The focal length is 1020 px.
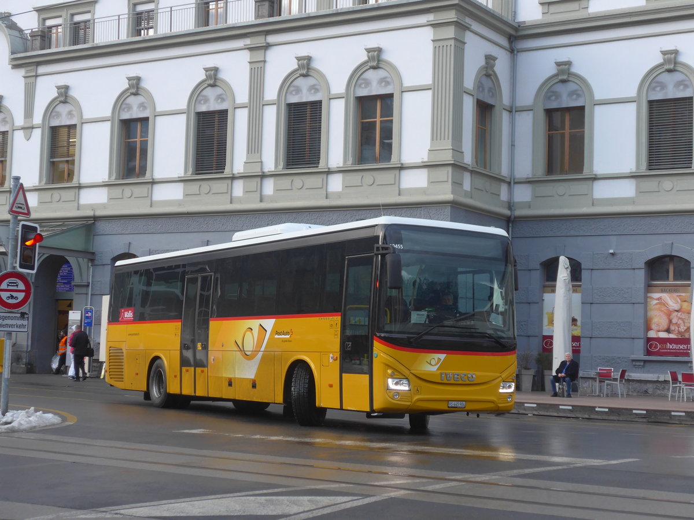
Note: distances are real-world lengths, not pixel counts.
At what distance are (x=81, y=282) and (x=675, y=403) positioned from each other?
61.6 ft

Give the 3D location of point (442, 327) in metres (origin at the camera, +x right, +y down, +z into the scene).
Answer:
(1.33, 0.95, 14.30)

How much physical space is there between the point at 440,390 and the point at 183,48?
782 inches

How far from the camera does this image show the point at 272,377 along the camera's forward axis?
667 inches

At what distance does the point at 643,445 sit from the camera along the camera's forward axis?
14.1m

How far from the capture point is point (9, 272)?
15.3 m

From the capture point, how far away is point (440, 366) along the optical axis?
14234 millimetres

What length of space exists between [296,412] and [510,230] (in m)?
14.0

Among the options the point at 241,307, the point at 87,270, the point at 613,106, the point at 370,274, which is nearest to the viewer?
the point at 370,274

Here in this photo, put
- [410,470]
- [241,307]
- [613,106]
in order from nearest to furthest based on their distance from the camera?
[410,470]
[241,307]
[613,106]

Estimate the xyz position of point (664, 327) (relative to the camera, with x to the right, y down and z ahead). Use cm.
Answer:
(828, 176, 2669)

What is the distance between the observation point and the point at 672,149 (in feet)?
88.4

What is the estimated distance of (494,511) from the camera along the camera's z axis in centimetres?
811

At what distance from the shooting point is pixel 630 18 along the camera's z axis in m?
27.3

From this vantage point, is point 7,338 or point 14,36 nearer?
point 7,338

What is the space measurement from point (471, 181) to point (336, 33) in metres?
5.65

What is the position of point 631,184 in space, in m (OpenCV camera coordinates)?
(7.56, -2.01, 27.25)

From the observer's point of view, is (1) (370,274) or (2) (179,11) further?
(2) (179,11)

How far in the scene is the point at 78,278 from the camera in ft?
109

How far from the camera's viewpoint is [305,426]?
1617 centimetres

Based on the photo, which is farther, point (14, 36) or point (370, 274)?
point (14, 36)

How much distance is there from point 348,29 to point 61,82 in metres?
11.2

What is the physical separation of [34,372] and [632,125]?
20.8m
